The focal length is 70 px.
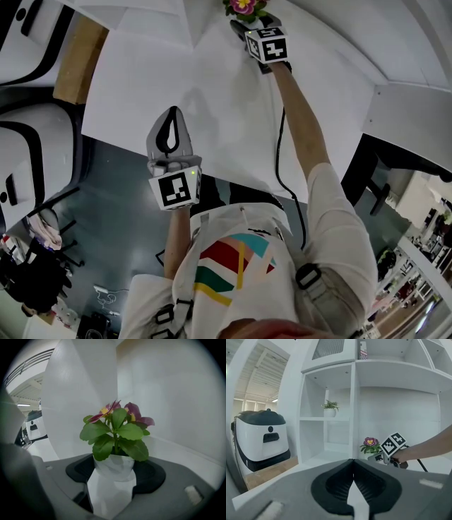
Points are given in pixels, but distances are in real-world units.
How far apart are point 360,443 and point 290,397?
1.067 metres

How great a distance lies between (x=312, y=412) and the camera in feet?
1.455

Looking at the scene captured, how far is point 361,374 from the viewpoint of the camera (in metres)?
0.325

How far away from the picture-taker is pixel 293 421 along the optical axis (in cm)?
90.3

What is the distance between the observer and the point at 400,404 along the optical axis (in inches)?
16.27

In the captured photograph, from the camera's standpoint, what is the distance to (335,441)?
2.071 ft

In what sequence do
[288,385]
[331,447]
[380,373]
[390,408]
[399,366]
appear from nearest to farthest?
[399,366], [380,373], [390,408], [331,447], [288,385]

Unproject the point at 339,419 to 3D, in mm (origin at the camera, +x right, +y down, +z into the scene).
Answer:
(2, -38, 281)

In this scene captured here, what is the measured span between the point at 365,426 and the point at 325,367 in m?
0.454

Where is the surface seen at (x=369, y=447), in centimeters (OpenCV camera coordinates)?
(16.8, 10.4, 39.1)

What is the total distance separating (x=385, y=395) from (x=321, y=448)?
63.7 centimetres

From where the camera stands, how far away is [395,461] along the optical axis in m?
0.239

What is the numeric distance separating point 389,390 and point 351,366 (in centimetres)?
37.3

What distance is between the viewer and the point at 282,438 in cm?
72.1

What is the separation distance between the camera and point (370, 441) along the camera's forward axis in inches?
15.43

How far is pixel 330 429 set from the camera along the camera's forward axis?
645 millimetres

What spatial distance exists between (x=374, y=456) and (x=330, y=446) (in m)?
0.375

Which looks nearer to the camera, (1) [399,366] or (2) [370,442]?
(1) [399,366]

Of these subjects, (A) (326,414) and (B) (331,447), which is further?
(B) (331,447)

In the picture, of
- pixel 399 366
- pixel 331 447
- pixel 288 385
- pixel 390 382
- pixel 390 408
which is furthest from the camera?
pixel 288 385

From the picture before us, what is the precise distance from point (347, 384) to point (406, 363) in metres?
0.344

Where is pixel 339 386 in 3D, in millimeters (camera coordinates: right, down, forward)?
(-5, -294, 463)

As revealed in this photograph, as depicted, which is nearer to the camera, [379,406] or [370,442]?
[370,442]
